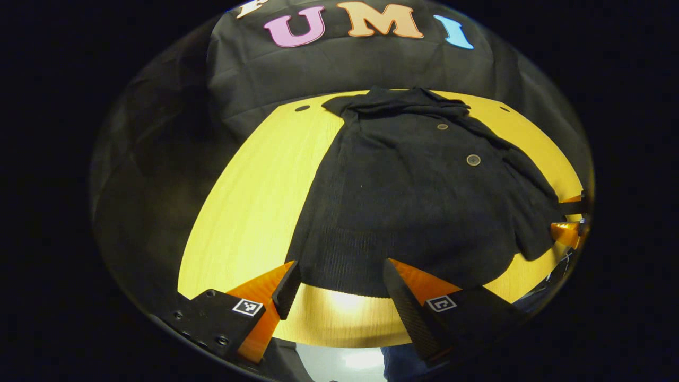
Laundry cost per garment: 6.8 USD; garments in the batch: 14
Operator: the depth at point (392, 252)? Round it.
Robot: ~15 cm
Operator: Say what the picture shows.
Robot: A wide-angle view shows a dark knitted garment with buttons lying on a yellow table, with orange and black gripper fingers in front and colorful letters on dark fabric behind.
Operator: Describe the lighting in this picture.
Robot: The middle of the scene is brightly lit, while the edges and corners fall into black.
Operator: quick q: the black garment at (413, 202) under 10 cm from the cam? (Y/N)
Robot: N
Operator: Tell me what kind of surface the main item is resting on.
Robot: It is resting on a yellow, wood-look tabletop.
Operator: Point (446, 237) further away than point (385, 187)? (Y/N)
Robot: N
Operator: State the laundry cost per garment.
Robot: The laundry cost is 6.8 USD per garment.
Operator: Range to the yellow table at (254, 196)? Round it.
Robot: ~23 cm
